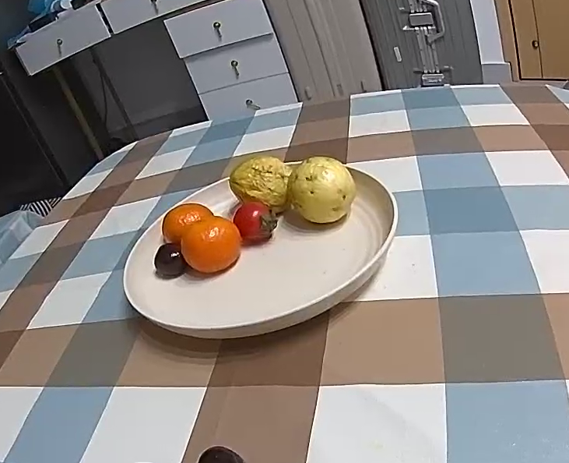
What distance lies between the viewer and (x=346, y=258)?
32.1 cm

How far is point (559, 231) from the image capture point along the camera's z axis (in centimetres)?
30.1

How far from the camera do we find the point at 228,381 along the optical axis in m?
0.257

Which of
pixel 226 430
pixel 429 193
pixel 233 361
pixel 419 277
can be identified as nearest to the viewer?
pixel 226 430

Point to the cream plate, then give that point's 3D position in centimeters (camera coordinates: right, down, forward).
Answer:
(350,288), at (3.7, 3.1, 26.5)

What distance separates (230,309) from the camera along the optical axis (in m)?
0.305

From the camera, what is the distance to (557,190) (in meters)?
0.342

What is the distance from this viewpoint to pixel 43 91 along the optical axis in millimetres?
1872

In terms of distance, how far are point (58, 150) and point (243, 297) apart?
1.939m

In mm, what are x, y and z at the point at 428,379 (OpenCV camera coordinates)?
(75, 70, 226)

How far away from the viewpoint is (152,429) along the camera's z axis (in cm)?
23.9

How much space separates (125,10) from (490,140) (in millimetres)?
1503

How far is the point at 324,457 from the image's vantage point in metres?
0.202

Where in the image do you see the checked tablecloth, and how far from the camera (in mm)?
(498, 327), 243 mm

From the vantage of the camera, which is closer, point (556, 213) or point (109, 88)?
point (556, 213)

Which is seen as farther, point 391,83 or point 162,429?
point 391,83

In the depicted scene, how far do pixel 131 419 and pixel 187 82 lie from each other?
2.116m

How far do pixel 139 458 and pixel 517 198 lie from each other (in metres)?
0.324

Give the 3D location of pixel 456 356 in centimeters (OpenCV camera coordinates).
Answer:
(9.2, 6.0, 23.4)
